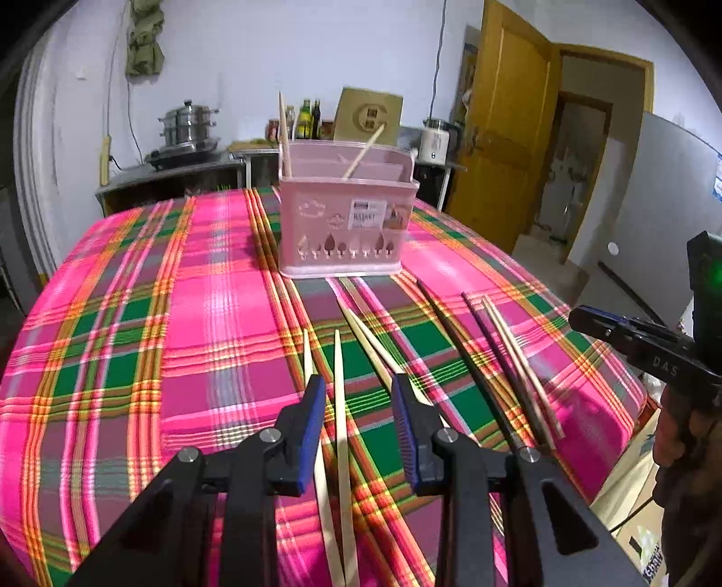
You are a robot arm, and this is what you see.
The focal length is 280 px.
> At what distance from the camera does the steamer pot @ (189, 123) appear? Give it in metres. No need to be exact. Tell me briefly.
Maybe 0.85 m.
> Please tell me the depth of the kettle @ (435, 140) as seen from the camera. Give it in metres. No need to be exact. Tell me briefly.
Looks like 1.14 m.
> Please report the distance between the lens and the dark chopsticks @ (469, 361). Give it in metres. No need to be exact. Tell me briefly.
It's about 0.22 m away.
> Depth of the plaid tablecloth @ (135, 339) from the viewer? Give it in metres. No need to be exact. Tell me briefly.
I'd say 0.19 m.
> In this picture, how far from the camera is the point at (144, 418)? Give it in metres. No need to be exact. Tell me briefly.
The point at (144, 418) sits about 0.14 m away.
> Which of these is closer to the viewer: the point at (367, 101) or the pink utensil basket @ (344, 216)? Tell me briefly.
The pink utensil basket @ (344, 216).
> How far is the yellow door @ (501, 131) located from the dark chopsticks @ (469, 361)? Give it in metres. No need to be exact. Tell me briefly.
1.70 m
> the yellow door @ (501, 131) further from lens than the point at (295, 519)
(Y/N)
Y.
